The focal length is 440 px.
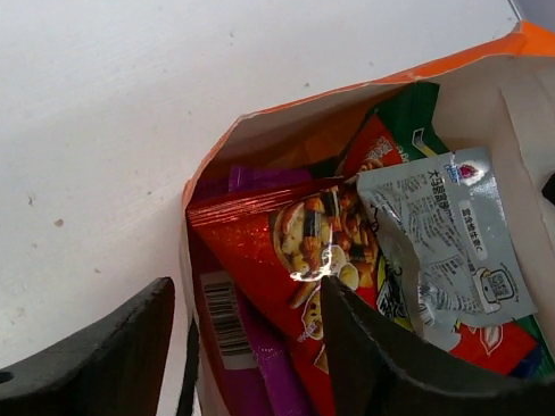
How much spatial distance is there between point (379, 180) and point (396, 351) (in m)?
0.12

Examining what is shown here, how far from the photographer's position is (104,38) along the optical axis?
367 mm

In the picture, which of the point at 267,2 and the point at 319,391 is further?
the point at 267,2

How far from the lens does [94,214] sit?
34.7 cm

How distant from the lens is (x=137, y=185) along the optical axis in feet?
1.18

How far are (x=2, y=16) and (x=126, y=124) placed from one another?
0.13 metres

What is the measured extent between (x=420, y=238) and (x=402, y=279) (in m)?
0.02

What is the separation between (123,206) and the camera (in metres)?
0.35

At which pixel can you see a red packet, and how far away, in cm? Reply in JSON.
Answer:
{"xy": [288, 240], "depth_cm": 17.1}

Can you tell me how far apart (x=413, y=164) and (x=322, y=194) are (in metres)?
0.05

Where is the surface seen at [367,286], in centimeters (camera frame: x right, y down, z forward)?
(3.6, 3.2, 17.8)

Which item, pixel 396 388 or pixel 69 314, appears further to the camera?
pixel 69 314

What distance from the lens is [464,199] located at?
20.1cm

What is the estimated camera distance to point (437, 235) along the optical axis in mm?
195

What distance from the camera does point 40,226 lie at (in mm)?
334

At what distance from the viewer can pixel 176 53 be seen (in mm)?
384

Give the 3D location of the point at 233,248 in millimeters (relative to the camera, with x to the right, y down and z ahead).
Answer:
(-17, 15, 168)

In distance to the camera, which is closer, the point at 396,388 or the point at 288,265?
the point at 396,388
